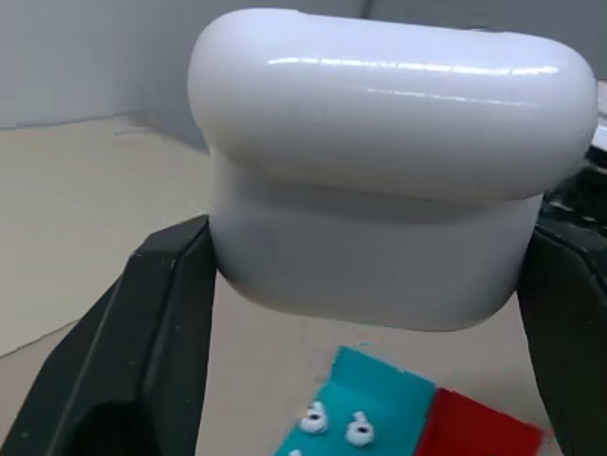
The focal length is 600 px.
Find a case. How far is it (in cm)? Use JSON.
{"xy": [391, 185], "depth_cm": 7.9}
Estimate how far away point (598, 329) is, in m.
0.070
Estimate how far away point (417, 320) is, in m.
0.093
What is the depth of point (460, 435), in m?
0.381
